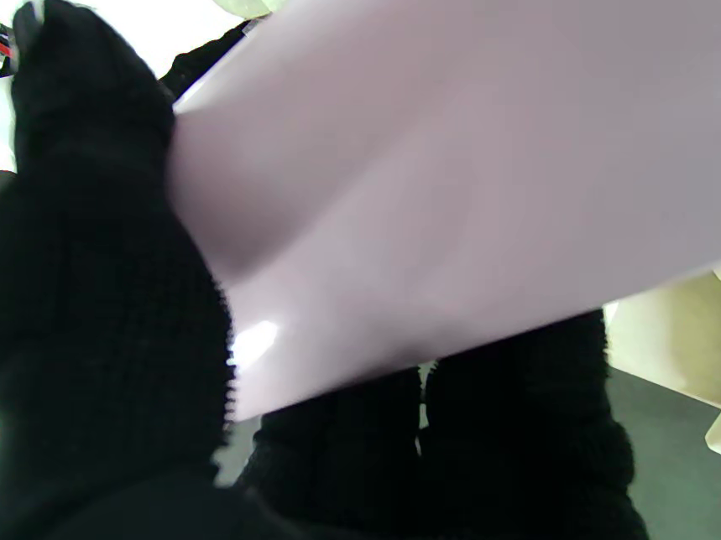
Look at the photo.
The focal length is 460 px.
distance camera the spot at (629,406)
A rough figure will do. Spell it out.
four hundred ninety-six millimetres
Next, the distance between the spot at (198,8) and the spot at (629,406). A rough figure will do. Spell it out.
five hundred seventy millimetres
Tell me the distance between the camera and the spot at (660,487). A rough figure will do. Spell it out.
four hundred fifty-five millimetres
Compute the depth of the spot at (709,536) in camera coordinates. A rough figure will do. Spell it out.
four hundred twenty millimetres
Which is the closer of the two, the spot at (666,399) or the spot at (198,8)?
the spot at (198,8)
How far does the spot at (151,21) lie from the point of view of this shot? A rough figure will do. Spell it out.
four hundred forty-eight millimetres
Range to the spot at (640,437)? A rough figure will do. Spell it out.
four hundred eighty millimetres
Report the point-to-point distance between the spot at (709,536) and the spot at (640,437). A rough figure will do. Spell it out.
one hundred millimetres
